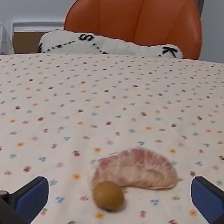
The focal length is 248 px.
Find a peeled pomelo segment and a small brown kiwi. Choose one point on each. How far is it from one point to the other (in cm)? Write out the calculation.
Peeled pomelo segment: at (136, 173), depth ≈ 23.9 cm
Small brown kiwi: at (109, 195), depth ≈ 20.3 cm
Gap across the image ≈ 2.7 cm
Depth gap = 23.9 - 20.3 = 3.6 cm
Straight-line distance = √(gap across the image² + depth gap²) = √(2.7² + 3.6²) = 4.5 cm
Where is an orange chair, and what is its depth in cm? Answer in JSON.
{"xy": [135, 16], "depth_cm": 83.1}
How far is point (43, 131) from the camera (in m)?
0.29
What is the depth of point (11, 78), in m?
0.39
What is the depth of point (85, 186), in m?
0.23
